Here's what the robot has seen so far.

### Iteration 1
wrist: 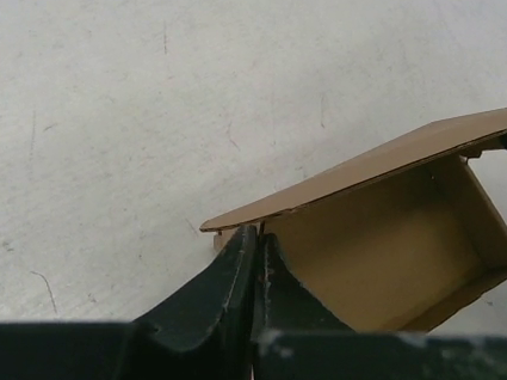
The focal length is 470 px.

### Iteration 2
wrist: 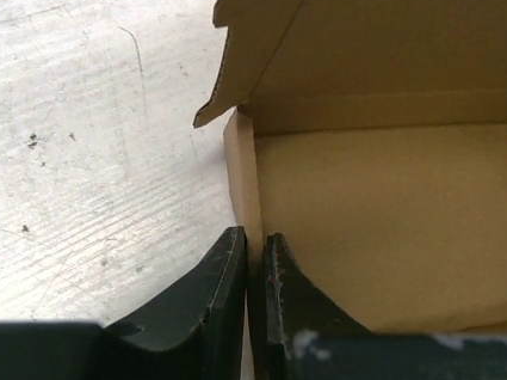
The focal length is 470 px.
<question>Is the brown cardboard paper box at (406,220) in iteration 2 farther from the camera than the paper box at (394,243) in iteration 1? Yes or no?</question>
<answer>no</answer>
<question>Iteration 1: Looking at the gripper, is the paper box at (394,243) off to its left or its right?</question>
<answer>right</answer>
